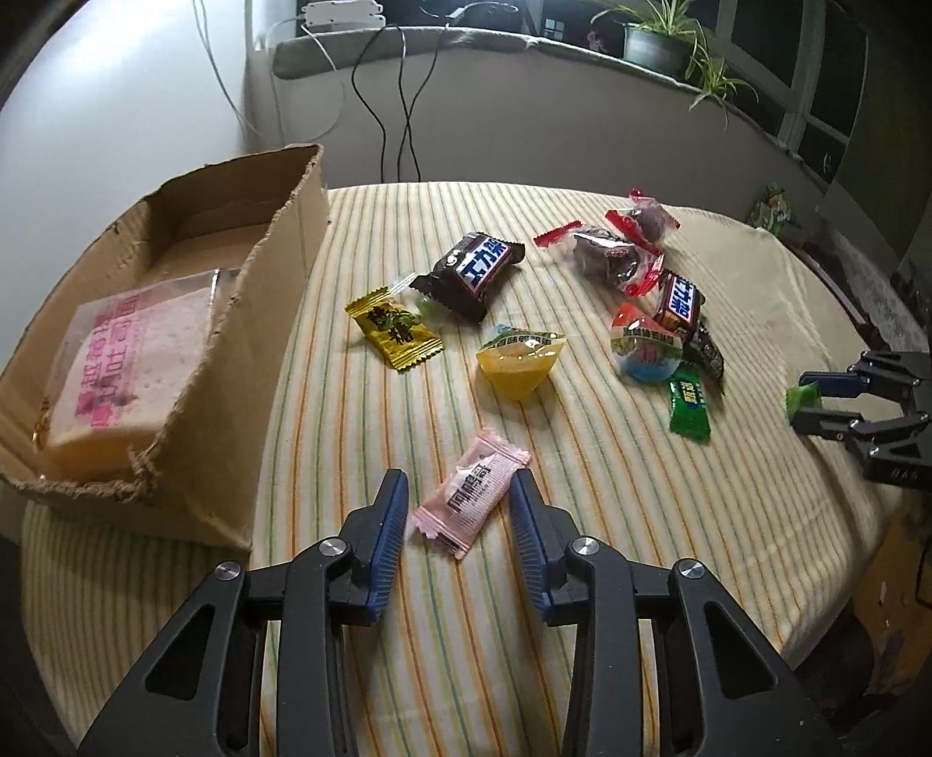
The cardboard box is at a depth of 9 inches.
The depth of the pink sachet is 5 inches.
